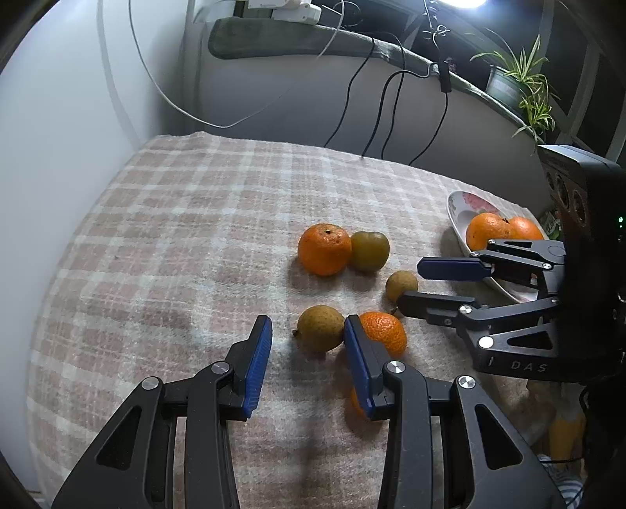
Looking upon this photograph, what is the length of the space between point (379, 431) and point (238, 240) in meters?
0.168

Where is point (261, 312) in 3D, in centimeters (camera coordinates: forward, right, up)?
(14.9, -3.0, -3.3)

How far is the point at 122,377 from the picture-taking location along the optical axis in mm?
98

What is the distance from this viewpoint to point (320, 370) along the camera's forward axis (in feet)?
0.433

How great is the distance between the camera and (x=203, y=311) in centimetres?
14.0

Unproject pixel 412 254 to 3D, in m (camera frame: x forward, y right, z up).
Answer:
(0.215, 0.099, 0.006)

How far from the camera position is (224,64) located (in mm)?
307

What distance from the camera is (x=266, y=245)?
18.7 cm

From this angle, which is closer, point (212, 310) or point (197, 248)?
point (212, 310)

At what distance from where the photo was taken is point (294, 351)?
5.35 inches

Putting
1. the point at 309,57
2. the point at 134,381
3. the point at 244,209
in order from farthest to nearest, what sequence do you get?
the point at 309,57 → the point at 244,209 → the point at 134,381

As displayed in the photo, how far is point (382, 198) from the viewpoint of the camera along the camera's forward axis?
264mm

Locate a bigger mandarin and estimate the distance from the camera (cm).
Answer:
(323, 249), 16.2 cm

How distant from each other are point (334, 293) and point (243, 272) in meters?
0.066

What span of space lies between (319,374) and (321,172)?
0.222 m

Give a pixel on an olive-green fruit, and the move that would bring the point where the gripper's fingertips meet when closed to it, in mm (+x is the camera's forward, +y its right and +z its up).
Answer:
[370, 251], offset (44, 46, 41)

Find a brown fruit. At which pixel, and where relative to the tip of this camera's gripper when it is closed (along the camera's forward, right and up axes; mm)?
(318, 328), offset (-7, 5, -1)

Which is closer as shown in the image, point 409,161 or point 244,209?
point 244,209

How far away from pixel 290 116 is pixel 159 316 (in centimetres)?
41.8

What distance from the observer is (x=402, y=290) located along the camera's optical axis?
16.1 cm
